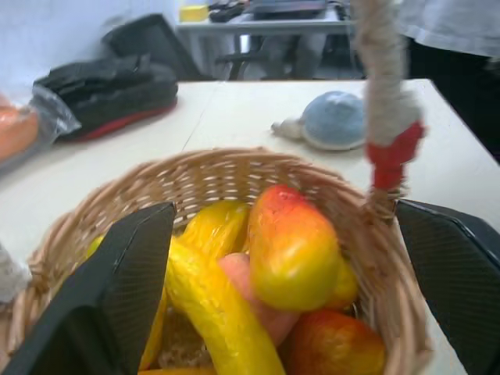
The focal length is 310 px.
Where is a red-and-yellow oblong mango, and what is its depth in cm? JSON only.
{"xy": [293, 246], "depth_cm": 15.2}
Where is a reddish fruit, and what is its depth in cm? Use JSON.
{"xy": [332, 347], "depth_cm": 14.9}
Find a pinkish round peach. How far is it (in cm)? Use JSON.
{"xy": [250, 293], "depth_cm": 16.0}
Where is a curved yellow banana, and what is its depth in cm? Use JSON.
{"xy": [216, 300], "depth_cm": 14.7}
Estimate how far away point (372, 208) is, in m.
0.153
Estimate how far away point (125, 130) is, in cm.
51.7
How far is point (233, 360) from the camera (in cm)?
13.2
